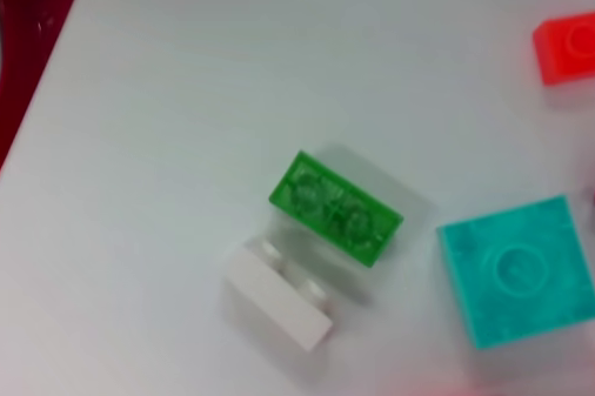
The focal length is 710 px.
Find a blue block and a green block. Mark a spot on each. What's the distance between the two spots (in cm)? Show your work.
Blue block: pixel (517, 266), depth ≈ 17.7 cm
Green block: pixel (312, 194), depth ≈ 18.3 cm
Gap across the image ≈ 5.3 cm
Depth gap = 18.3 − 17.7 = 0.6 cm
Total distance = √(gap across the image² + depth gap²) = √(5.3² + 0.6²) = 5.3 cm
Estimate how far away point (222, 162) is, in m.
0.193
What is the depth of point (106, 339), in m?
0.188
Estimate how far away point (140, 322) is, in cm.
18.8
